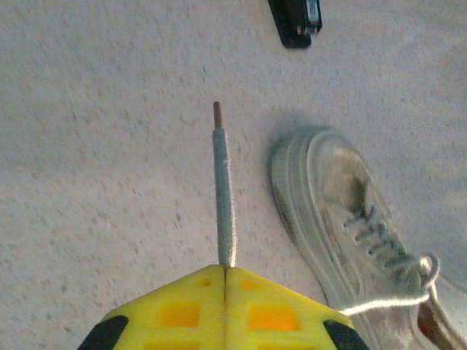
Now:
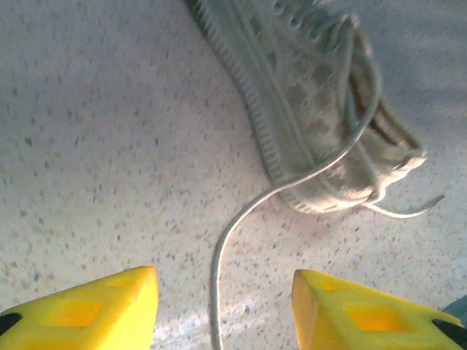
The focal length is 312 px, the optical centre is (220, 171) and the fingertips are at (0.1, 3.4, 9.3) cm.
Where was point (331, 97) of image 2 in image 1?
[405, 319]
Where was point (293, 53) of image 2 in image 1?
[373, 284]
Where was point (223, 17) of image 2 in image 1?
[315, 245]
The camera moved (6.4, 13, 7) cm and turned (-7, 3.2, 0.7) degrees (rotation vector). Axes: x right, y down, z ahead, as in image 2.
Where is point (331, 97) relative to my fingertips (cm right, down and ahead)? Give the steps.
In image 1: (405, 319)
Lens distortion: small
Corrected for the turn = (405, 319) rotated by (7, -3.2, -0.7) degrees = (376, 269)
Disparity in y = 269 - 97 = 172 px
Pixels from centre = 269 - 171 = 98 px
Depth = (focal length * move down - pixels from centre * move ahead) / disparity = (312 * 13 - 98 * 7) / 172 = (4056 - 686) / 172 = 3370 / 172 = 19.6 cm
Right of the camera = (x - centre x) * depth / focal length = (331 - 220) * 19.6 / 312 = 7.0 cm
Down from the camera = (y - centre y) * depth / focal length = (97 - 171) * 19.6 / 312 = -4.6 cm
From the fingertips = (right, down, depth) - fingertips = (7.0, -4.6, 19.6) - (0.1, 3.4, 9.3) = (6.9, -8.0, 10.3) cm
Would closing now pinch that exact spot? no
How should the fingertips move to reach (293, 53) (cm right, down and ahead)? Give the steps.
In image 1: (373, 284)
Lens distortion: small
Corrected for the turn = (373, 284) rotated by (7, -3.2, -0.7) degrees = (348, 239)
Disparity in y = 239 - 53 = 186 px
Pixels from centre = 239 - 171 = 68 px
Depth = (focal length * move down - pixels from centre * move ahead) / disparity = (312 * 13 - 68 * 7) / 186 = (4056 - 476) / 186 = 3580 / 186 = 19.2 cm
Right of the camera = (x - centre x) * depth / focal length = (293 - 220) * 19.2 / 312 = 4.5 cm
Down from the camera = (y - centre y) * depth / focal length = (53 - 171) * 19.2 / 312 = -7.3 cm
From the fingertips = (right, down, depth) - fingertips = (4.5, -7.3, 19.2) - (0.1, 3.4, 9.3) = (4.4, -10.7, 9.9) cm
Would closing now pinch that exact spot? no
